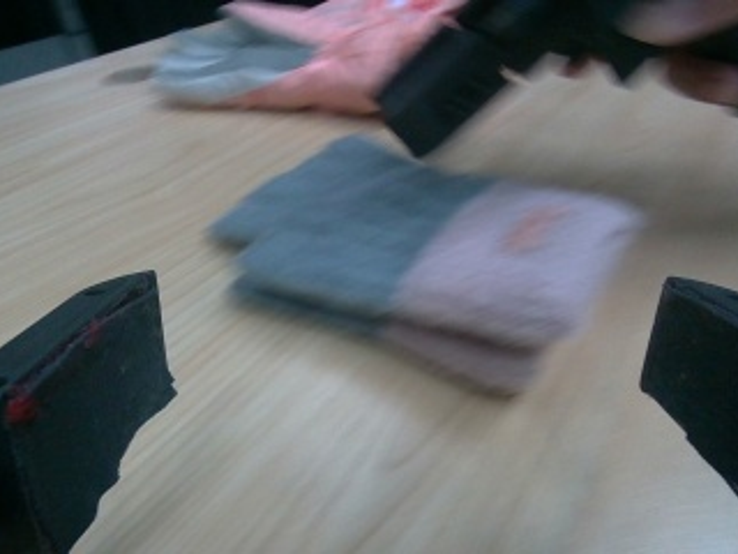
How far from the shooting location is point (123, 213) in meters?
0.252

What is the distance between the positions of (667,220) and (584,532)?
0.162 m

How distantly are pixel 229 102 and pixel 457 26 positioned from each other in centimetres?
22.3

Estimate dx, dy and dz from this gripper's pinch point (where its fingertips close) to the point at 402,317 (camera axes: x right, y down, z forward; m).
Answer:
(0.004, 0.006, 0.053)

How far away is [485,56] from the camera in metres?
0.161

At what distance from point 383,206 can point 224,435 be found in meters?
0.110

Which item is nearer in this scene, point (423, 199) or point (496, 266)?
point (496, 266)

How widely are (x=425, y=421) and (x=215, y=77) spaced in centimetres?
29.1

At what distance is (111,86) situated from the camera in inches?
16.19

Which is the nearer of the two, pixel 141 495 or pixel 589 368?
pixel 141 495

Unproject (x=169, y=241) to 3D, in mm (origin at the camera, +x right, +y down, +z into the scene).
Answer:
(-93, -17, 231)

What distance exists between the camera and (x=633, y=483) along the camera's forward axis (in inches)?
5.33

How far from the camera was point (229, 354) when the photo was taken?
6.93 inches

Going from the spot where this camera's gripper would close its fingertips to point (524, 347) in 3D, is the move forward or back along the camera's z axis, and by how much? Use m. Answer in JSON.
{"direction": "forward", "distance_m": 0.036}

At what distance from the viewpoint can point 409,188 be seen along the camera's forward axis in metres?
0.219

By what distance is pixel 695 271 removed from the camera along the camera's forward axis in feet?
0.667

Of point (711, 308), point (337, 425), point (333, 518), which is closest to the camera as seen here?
point (711, 308)

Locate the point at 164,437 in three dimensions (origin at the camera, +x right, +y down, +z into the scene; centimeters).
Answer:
(-6.2, 4.9, 15.0)

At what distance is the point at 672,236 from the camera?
0.222m

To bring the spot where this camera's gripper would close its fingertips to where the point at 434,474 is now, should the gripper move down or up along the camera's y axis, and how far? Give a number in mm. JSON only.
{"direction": "down", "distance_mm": 47}

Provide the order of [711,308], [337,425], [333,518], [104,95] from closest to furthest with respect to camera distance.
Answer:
[711,308], [333,518], [337,425], [104,95]

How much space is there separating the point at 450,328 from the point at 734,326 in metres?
0.090

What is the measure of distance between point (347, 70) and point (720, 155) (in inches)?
8.65

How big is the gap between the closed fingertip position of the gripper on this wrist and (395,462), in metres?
0.053

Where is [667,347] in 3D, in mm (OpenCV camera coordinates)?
(51, 12, 86)

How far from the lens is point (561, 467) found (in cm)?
14.0

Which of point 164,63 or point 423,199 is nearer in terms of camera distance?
point 423,199
